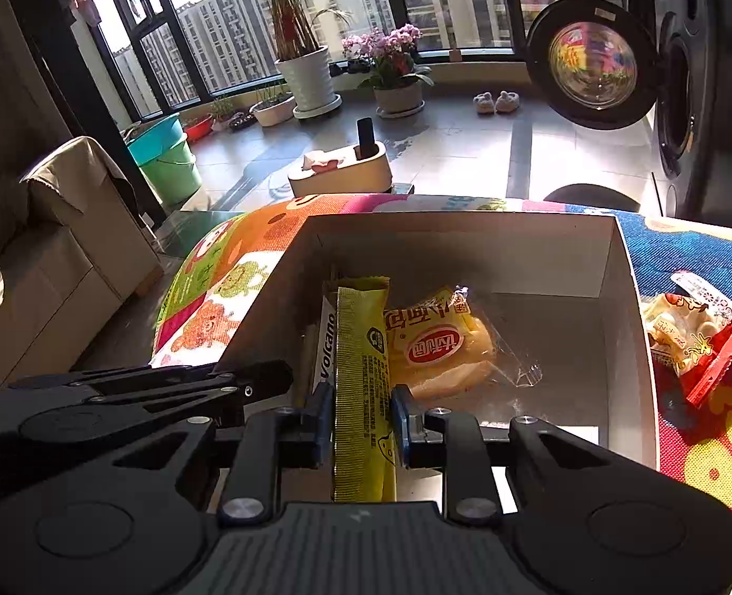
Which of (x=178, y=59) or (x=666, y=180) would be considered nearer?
(x=666, y=180)

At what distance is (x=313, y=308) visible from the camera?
25.8 cm

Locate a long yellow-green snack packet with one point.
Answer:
(361, 365)

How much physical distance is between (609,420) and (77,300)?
142.7cm

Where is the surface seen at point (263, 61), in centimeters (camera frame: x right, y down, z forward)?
(-76.5, -179.1, 252.6)

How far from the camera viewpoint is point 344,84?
89.31 inches

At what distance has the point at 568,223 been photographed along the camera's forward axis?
7.78 inches

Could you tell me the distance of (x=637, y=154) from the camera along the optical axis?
125.3cm

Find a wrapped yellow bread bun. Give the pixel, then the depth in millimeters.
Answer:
[442, 352], 196 millimeters

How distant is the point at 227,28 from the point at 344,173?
2.57 metres

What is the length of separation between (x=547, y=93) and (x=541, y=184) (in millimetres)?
348

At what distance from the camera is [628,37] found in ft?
2.78

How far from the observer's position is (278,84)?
2469mm

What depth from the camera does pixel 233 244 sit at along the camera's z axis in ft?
1.53

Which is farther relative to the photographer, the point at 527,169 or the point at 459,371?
the point at 527,169

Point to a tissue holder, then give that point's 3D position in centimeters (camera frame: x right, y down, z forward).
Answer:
[342,170], at (-5.4, -29.0, 86.8)

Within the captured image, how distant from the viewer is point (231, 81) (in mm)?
2778

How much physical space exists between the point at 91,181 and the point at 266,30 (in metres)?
2.03

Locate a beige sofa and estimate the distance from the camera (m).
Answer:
[54,254], 0.978 m

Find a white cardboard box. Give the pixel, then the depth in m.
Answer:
(624, 281), 0.169 m

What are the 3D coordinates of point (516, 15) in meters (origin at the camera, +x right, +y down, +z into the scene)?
(0.804, -1.503, 1.593)

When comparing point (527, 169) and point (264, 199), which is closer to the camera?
point (527, 169)
